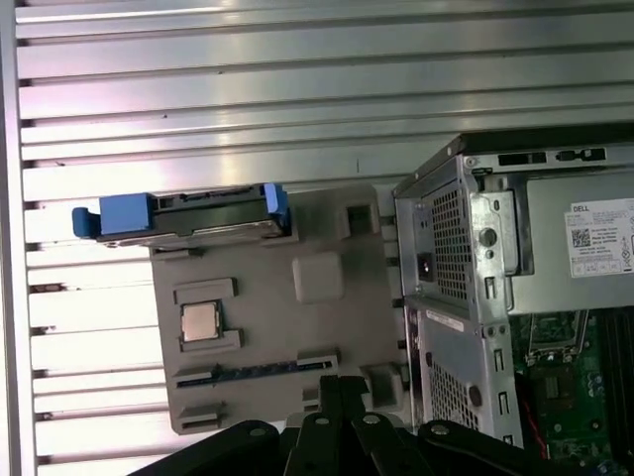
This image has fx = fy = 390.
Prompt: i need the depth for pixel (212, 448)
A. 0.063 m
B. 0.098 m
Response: B

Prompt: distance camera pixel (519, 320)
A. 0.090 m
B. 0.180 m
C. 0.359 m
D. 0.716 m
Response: C

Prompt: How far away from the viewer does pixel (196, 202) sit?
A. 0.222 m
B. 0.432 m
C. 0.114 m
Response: A

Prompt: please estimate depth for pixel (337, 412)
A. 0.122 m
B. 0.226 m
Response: A

